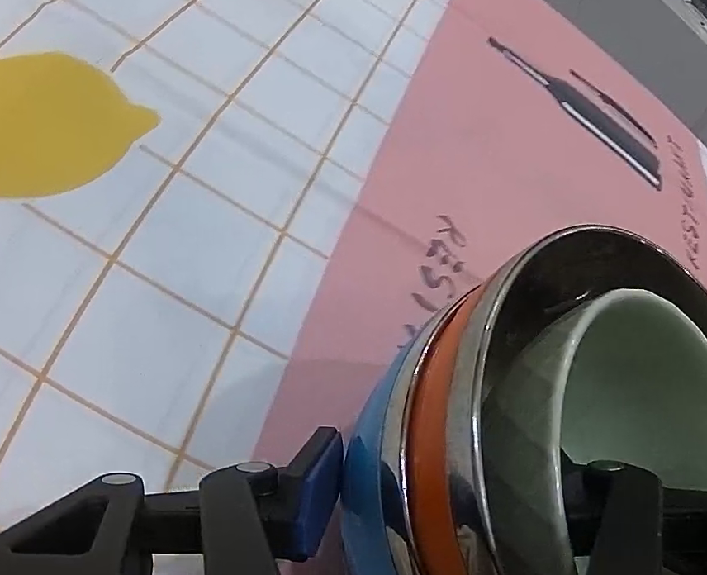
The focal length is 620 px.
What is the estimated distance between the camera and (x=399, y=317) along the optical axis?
23.8cm

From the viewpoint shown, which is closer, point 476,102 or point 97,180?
point 97,180

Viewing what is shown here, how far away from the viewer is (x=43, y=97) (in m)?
0.20

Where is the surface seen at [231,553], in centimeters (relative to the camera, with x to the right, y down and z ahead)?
(-1.7, 3.5, 7.7)

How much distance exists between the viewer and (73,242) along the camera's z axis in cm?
18.7

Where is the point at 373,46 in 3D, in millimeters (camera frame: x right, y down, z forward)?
(9, -131, 318)

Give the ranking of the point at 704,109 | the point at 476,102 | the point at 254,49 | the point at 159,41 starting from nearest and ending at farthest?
the point at 159,41
the point at 254,49
the point at 476,102
the point at 704,109

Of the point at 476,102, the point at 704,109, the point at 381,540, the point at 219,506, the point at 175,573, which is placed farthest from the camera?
the point at 704,109

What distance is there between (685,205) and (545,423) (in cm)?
40.3

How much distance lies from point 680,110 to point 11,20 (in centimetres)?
155.6

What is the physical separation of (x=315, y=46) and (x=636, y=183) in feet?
0.81

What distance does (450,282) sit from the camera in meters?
0.26

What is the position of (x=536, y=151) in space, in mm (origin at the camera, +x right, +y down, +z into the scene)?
(107, -81, 347)

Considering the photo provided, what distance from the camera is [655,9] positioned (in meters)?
1.21

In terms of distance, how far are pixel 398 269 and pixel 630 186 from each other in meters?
0.23

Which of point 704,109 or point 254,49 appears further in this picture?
point 704,109

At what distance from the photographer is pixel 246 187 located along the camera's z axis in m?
0.23

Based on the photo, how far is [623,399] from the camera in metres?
0.16

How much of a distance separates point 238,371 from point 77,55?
144mm

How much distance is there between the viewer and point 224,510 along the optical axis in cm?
9.0

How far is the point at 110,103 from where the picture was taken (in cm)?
21.8

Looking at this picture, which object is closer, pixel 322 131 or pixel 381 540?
pixel 381 540

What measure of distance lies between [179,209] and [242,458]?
0.294 feet
